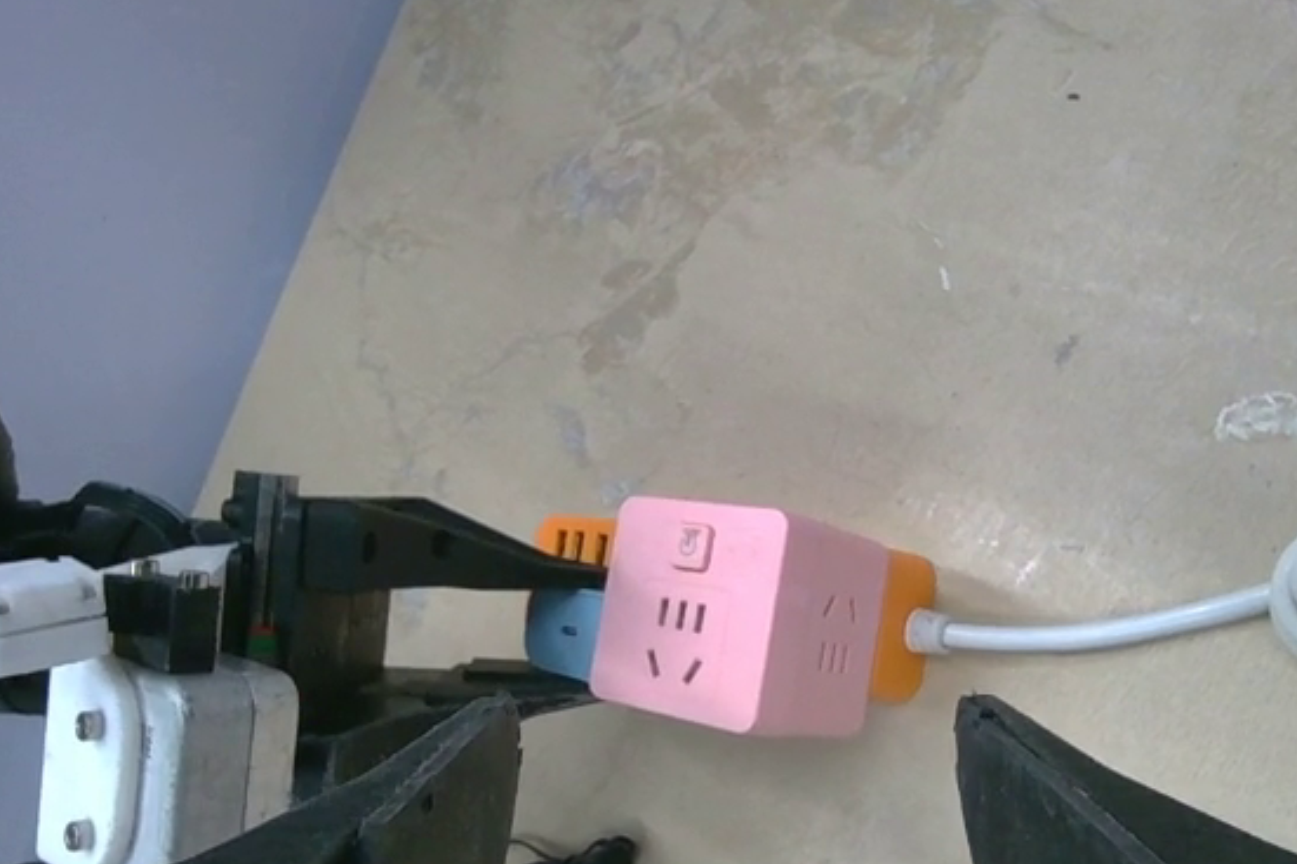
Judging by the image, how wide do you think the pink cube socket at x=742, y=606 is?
7.7 cm
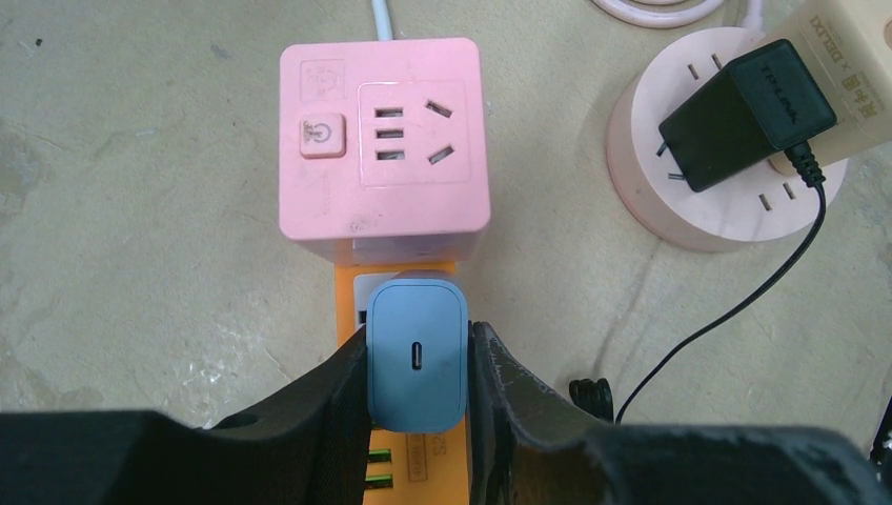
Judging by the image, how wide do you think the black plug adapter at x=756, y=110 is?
3.4 cm
